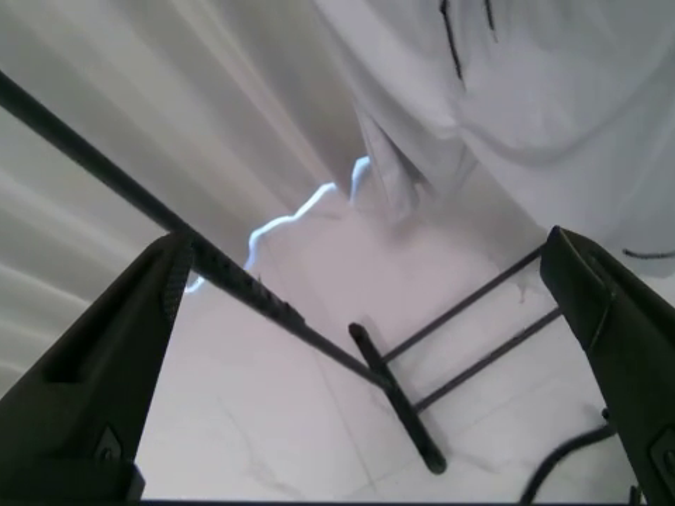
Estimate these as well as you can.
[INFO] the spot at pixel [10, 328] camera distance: 1.3m
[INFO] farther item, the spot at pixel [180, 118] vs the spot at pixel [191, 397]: The spot at pixel [191, 397]
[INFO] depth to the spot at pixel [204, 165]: 1.2m
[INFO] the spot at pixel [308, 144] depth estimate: 1.3m
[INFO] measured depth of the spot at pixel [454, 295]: 1.2m
